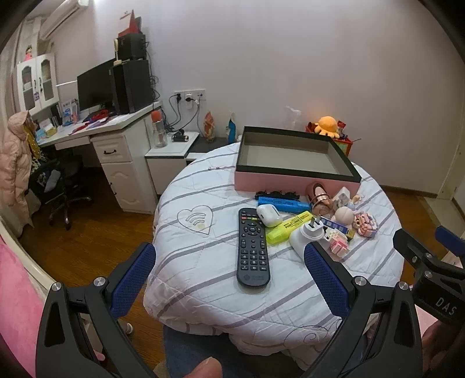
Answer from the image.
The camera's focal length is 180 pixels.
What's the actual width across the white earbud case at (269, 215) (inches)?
About 1.7 inches

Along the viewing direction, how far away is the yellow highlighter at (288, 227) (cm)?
About 27.9 centimetres

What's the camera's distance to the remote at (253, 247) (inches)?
About 9.8 inches

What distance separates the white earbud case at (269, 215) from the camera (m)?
About 0.285 metres

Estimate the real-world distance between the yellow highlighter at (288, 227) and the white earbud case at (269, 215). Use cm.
About 3.7 centimetres

